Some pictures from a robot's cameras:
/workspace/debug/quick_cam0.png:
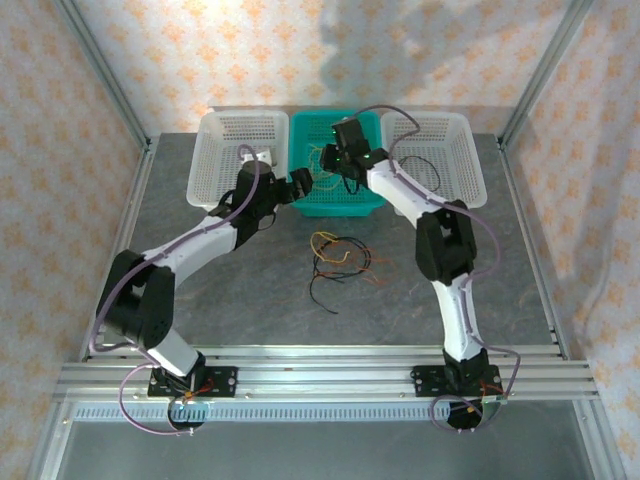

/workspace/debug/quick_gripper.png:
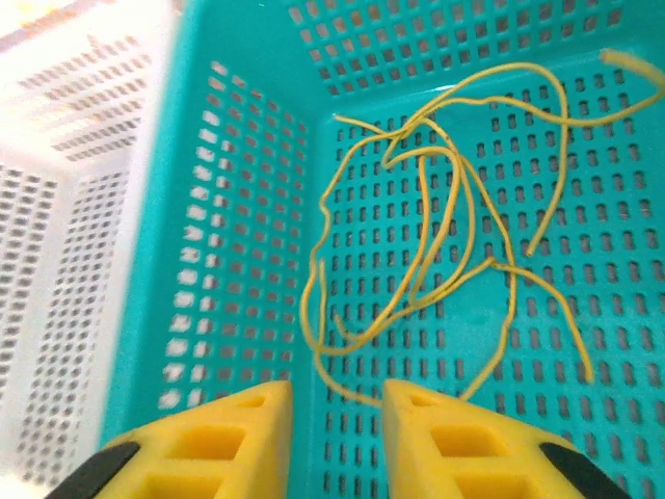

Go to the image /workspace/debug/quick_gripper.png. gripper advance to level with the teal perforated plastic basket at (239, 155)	15.3 cm
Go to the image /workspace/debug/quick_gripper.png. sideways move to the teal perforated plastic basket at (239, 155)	left: 5.4 cm
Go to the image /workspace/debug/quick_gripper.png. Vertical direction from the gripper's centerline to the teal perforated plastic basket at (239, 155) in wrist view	up
